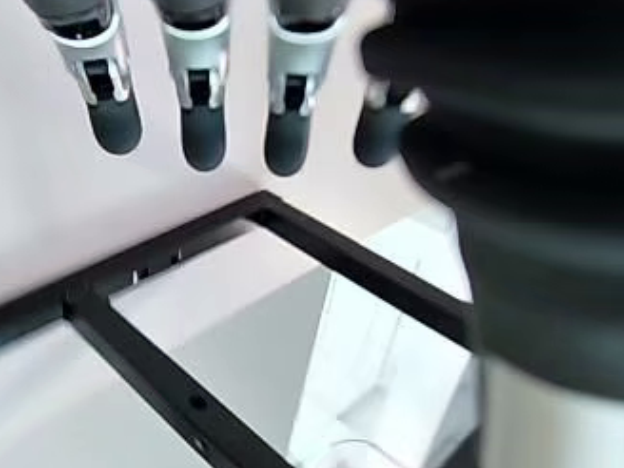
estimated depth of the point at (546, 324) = 6.2 cm
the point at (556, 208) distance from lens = 5.6 cm
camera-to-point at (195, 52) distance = 14.6 cm
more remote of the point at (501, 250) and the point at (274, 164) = The point at (274, 164)
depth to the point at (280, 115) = 16.2 cm
